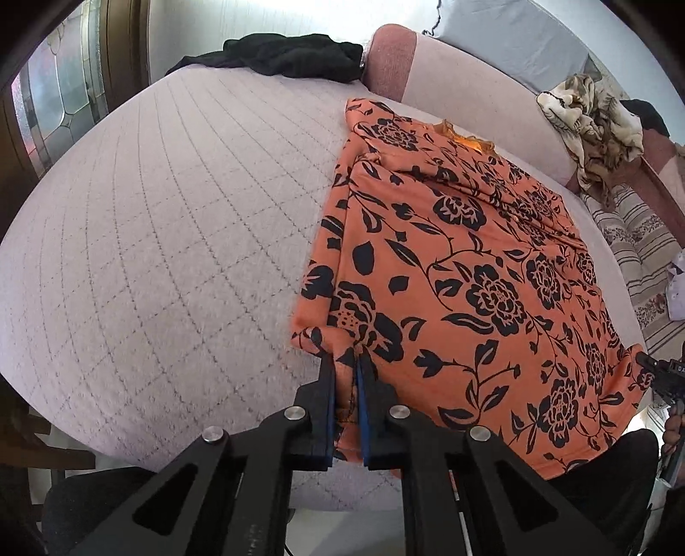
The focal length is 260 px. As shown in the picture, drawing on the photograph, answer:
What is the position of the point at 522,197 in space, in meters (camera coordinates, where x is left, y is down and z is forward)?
(-0.296, -0.157, 0.339)

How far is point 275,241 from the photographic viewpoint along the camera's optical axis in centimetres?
18.8

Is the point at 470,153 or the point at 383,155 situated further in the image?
the point at 470,153

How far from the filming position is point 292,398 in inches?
5.44

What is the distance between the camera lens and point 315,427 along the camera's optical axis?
0.241ft

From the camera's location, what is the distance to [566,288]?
25.3cm

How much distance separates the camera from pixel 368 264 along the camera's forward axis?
0.191m

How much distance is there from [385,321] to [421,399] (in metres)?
0.056

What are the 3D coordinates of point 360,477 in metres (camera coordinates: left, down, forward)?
(-0.010, 0.107, 0.124)

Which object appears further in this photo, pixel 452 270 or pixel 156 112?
pixel 156 112

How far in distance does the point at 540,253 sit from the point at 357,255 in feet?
0.751

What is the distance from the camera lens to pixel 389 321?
0.172 metres

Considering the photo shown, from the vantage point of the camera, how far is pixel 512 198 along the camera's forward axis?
30.5 cm

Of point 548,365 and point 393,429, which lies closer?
point 393,429

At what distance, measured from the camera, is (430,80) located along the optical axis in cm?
45.8

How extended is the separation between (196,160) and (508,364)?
35.4 centimetres

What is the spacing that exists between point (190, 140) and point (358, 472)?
36.6cm
